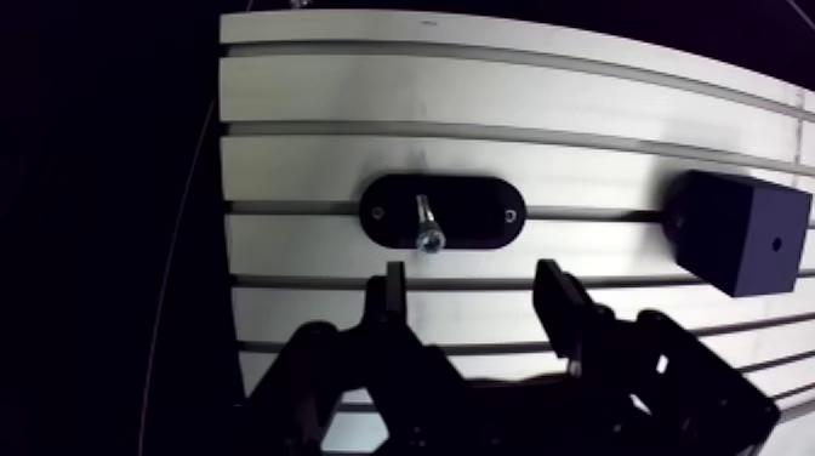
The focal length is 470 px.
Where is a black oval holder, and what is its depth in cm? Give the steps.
Pixel: (477, 203)
Endpoints: (359, 212), (525, 212)
Size in the image = 525 - 359 = 166 px
True size ≈ 10.4 cm
Distance from the camera = focal length × true size / size in the image = 470 × 10.4 / 166 = 29.4 cm
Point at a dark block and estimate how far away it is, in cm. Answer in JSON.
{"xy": [736, 216], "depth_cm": 24.2}
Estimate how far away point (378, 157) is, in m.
0.283
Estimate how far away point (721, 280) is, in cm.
25.6
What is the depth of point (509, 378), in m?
0.329
